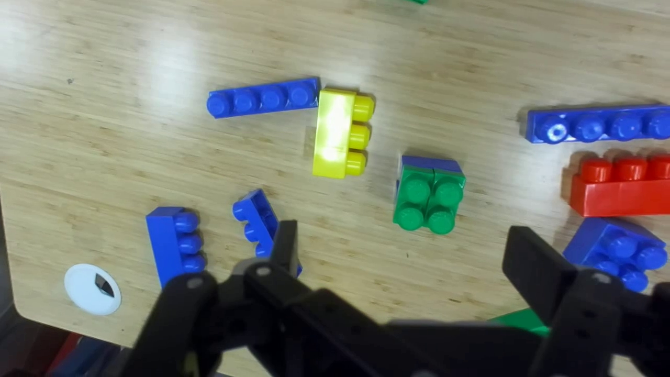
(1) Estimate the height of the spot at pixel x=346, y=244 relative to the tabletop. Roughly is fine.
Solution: 0 cm
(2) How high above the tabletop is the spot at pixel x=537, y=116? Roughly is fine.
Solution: 2 cm
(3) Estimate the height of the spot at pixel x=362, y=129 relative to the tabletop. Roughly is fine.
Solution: 2 cm
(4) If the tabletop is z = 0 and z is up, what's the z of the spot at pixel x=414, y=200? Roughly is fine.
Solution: 8 cm
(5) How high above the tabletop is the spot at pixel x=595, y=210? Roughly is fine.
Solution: 3 cm
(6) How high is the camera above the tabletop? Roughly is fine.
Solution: 45 cm
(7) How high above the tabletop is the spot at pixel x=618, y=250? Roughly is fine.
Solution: 6 cm
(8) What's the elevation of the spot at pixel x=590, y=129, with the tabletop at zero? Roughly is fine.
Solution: 4 cm
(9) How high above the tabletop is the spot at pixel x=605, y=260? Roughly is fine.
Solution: 6 cm
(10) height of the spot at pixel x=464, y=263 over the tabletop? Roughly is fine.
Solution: 0 cm
